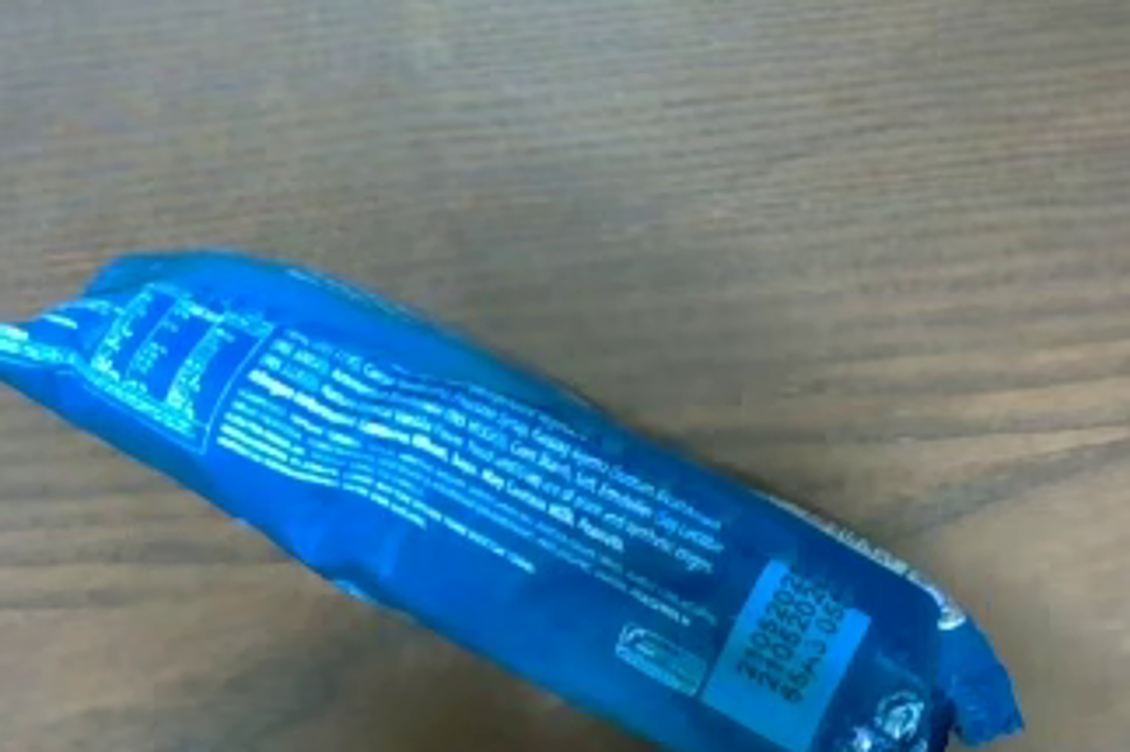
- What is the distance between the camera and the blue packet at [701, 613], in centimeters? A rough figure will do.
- about 17cm
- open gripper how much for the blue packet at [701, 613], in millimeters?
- about 43mm
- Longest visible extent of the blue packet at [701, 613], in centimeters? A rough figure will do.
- about 16cm
